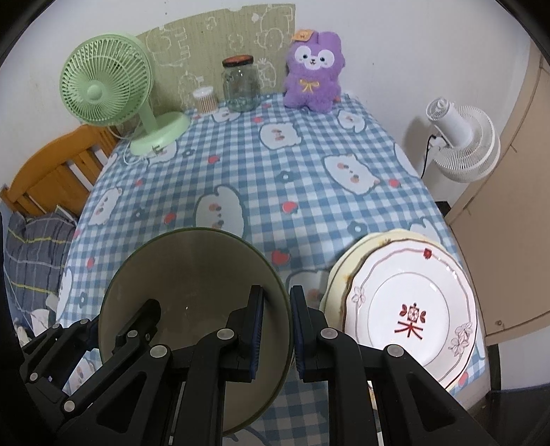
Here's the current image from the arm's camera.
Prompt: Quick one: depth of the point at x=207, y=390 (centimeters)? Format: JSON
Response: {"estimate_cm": 4.7}

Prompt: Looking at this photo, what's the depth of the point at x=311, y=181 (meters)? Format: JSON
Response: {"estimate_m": 0.336}

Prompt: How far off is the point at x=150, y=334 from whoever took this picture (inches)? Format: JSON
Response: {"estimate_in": 4.6}

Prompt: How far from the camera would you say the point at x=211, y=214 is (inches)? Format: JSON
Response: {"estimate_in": 12.3}

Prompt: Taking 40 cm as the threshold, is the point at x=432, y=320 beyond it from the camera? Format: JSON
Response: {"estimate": false}

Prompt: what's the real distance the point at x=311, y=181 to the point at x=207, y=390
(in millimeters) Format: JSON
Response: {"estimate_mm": 320}

